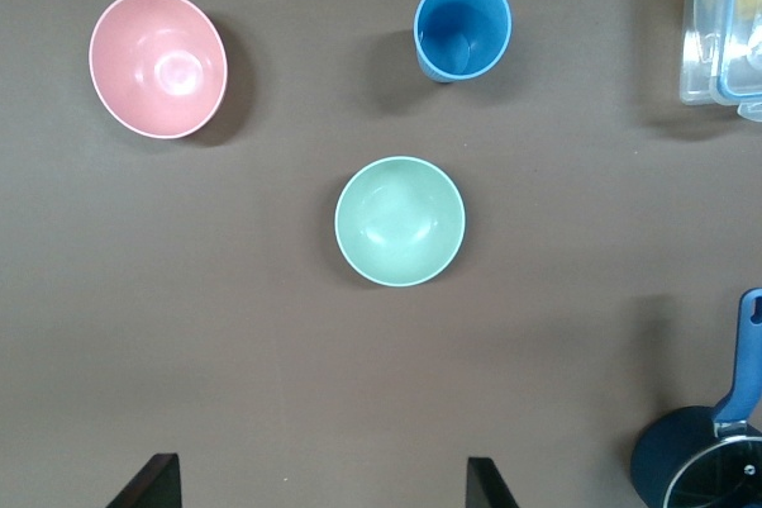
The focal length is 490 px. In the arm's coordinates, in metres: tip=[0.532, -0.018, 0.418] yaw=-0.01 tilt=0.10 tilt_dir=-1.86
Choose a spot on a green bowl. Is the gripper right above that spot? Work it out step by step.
Green bowl: pixel (400, 221)
Where the gripper would land: (356, 269)
Error right in the image ≈ 0.050 m
Error up in the image ≈ 0.048 m
Image right, in the arm's axes = (cos(yaw), sin(yaw)) = (cos(-0.01), sin(-0.01)) = (1.000, -0.010)
Image up, in the arm's axes = (-sin(yaw), cos(yaw)) = (0.010, 1.000)
Move = error right × image right + error up × image up = 0.050 × (1.000, -0.010) + 0.048 × (0.010, 1.000) = (0.050, 0.048) m
Goal = tip + move = (0.532, -0.018) + (0.050, 0.048) = (0.582, 0.030) m
Length of the move = √(0.050² + 0.048²) = 0.069 m
Lined up (within 0.02 m)? 0.069 ≥ 0.02, so no
